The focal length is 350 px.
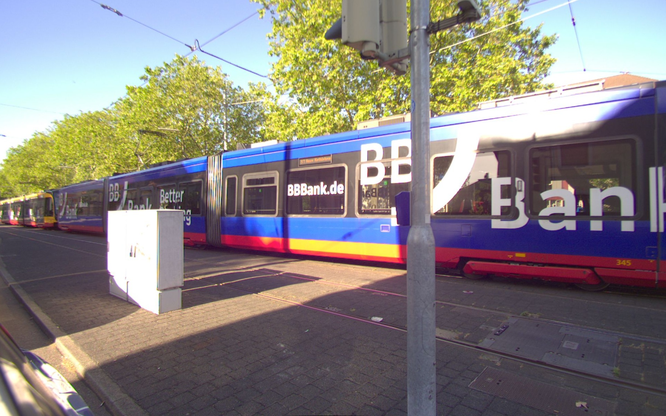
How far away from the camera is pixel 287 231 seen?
369 inches

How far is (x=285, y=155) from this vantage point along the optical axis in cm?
950

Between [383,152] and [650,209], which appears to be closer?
[650,209]

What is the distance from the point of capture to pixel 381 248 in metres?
7.68

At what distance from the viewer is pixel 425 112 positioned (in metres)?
1.86

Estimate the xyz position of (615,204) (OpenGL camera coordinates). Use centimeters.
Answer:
(449, 4, -540)

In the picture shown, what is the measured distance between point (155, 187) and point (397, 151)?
11.1 meters

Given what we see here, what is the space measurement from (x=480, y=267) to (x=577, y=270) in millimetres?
1491

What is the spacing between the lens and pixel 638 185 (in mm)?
5184

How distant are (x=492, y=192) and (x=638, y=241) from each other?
7.15ft

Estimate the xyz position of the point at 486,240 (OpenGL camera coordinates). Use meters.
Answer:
(2.94, -0.60, -6.40)

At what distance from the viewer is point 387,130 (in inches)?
303

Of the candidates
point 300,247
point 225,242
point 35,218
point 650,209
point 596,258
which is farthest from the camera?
point 35,218

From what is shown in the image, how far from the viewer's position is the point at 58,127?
166 feet

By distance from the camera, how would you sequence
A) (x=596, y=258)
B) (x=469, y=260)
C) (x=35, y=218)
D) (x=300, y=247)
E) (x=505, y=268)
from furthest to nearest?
(x=35, y=218)
(x=300, y=247)
(x=469, y=260)
(x=505, y=268)
(x=596, y=258)

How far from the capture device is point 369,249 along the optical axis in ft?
25.8

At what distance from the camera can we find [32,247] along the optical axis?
15.3 metres

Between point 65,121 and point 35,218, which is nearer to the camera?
point 35,218

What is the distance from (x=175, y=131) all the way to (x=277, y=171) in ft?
76.2

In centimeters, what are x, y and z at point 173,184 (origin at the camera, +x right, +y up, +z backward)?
(-591, 84, -1325)

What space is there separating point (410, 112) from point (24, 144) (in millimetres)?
86840

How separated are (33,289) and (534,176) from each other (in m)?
10.7
